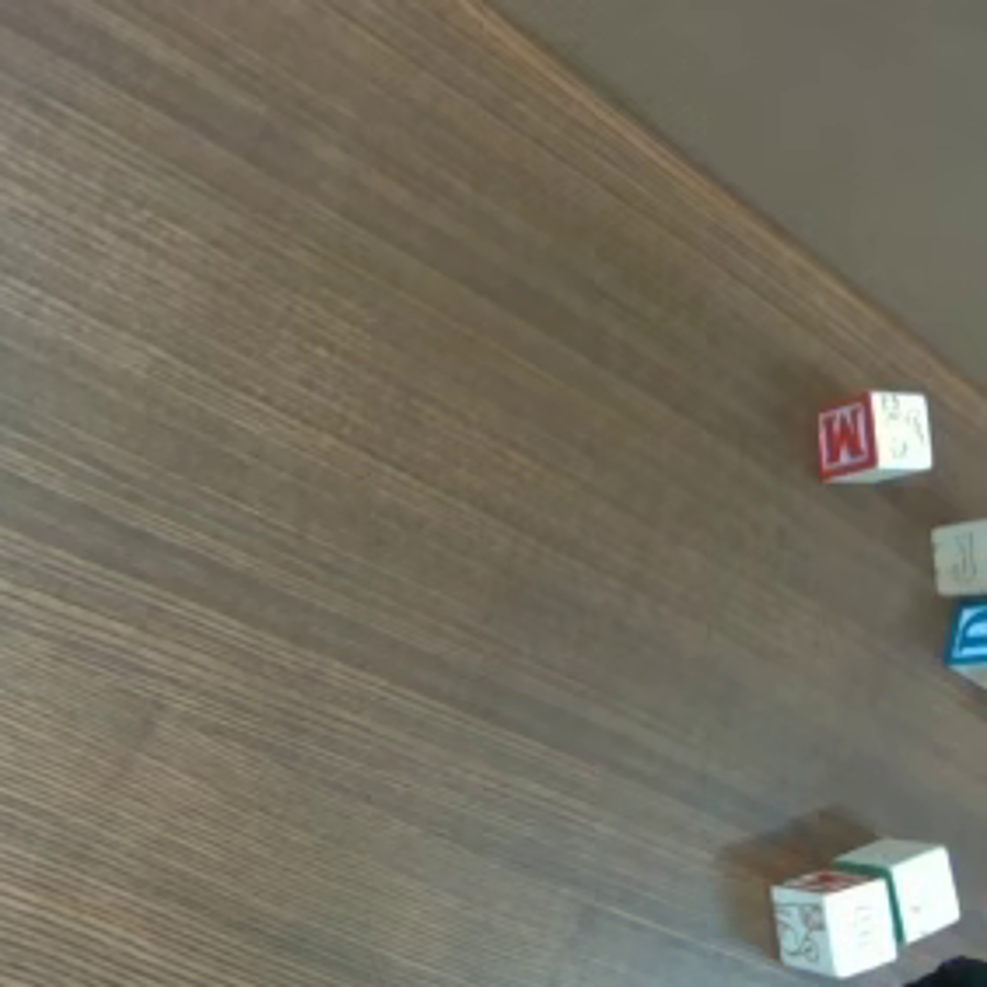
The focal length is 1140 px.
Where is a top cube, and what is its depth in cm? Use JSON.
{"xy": [873, 428], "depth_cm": 43.5}
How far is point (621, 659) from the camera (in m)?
0.411
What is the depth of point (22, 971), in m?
0.316
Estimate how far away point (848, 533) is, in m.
0.465
